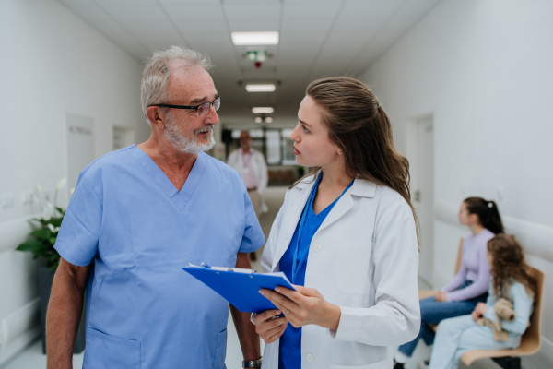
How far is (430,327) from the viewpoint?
2631 millimetres

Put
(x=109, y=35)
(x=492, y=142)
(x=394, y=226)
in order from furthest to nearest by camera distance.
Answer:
(x=109, y=35) → (x=492, y=142) → (x=394, y=226)

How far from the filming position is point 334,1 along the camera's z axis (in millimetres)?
3711

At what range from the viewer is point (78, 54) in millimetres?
4012

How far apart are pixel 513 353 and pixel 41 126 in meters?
3.80

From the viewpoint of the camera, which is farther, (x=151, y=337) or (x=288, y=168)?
(x=288, y=168)

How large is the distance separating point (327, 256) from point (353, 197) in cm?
19

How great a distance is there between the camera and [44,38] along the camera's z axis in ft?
11.1

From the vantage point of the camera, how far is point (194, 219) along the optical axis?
1.19m

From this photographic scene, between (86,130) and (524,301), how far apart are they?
4141mm

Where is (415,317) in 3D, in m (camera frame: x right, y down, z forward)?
(0.35, 0.33, 0.97)

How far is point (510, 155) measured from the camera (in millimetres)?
2770

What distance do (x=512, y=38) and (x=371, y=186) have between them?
7.52 ft

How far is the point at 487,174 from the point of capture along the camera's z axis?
3.09 metres

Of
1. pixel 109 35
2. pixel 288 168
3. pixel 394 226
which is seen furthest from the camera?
pixel 288 168

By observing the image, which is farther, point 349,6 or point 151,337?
point 349,6

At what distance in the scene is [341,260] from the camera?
41.3 inches

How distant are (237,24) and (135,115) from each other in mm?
2332

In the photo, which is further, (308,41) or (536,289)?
(308,41)

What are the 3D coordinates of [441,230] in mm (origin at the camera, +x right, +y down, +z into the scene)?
(1725, 478, 4070)

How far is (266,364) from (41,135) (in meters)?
3.06

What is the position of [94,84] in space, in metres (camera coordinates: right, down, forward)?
(-2.06, -1.13, 4.39)

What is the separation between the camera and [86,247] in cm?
109
